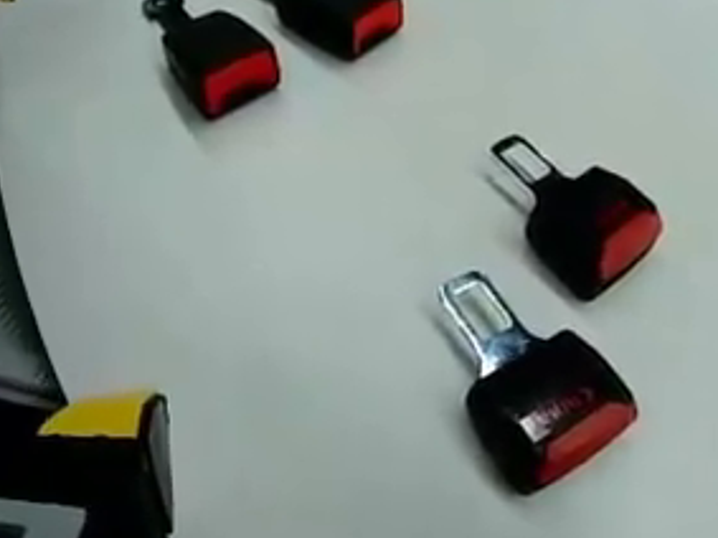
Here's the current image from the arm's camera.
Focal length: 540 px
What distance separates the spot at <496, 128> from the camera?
Roughly 28.9cm
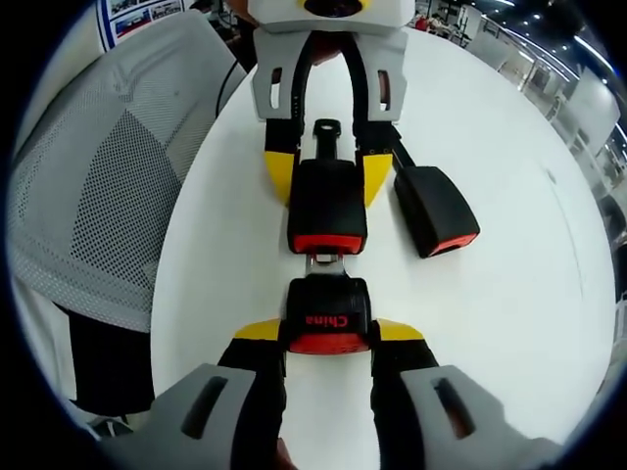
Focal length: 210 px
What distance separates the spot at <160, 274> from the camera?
Roughly 13.8cm
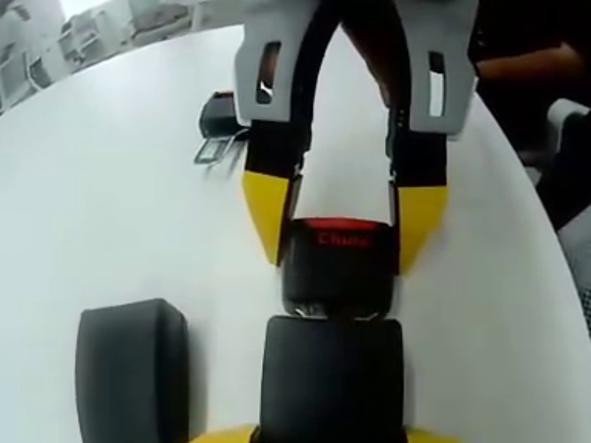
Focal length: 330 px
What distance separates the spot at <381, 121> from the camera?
Roughly 25.2cm
